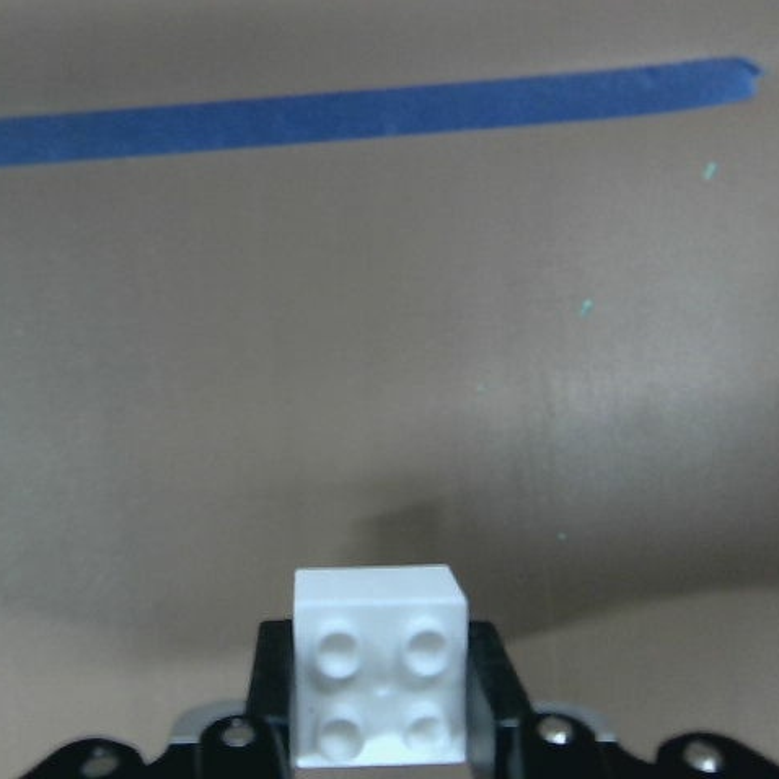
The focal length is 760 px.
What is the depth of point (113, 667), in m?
0.18
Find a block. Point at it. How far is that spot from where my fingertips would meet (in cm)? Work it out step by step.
Where the fingertips would meet: pixel (383, 662), depth: about 16.0 cm
Block: pixel (377, 631), depth: about 14.1 cm
Forward = object depth - fingertip depth = 14.1 - 16.0 = -1.9 cm
Right of the fingertips: about -0.3 cm
Down from the fingertips: about -1.2 cm
Distance = sqrt(forward^2 + right^2 + down^2) = sqrt((-1.9)^2 + (-0.3)^2 + (-1.2)^2) = 2.3 cm
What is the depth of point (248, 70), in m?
0.16
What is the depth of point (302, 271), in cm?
16.8
